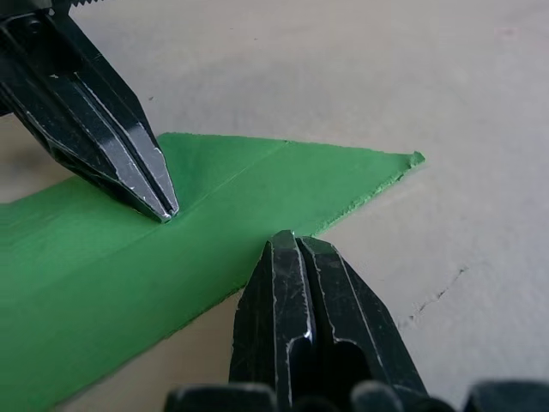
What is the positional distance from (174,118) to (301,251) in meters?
0.09

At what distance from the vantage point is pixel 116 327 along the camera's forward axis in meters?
0.09

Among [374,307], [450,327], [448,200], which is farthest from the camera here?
[448,200]

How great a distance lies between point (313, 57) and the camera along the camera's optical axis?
16.1cm

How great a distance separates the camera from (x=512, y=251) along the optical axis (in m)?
0.10

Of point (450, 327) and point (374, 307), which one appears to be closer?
point (374, 307)

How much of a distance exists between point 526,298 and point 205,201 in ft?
0.33

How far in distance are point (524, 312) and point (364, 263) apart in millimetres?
43

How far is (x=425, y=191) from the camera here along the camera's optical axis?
0.11 meters

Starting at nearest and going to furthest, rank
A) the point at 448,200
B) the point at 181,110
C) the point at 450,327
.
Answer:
1. the point at 450,327
2. the point at 448,200
3. the point at 181,110

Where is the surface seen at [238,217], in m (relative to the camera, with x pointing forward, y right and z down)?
(0.112, -0.012, 0.005)

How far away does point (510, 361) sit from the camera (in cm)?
8.2

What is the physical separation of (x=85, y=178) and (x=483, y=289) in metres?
0.13

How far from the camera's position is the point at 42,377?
0.08 m

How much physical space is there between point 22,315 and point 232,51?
0.14 metres

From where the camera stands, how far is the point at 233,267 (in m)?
0.10

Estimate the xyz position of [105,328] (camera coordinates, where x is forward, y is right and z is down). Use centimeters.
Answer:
(9.1, -4.7, 3.4)

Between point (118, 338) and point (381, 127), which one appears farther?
point (381, 127)

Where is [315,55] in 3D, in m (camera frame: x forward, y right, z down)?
(0.161, 0.020, -0.072)

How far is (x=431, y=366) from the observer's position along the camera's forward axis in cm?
8.4

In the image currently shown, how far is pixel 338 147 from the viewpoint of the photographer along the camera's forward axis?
126 millimetres

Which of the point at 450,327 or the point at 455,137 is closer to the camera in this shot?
the point at 450,327

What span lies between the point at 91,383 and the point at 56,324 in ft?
0.07
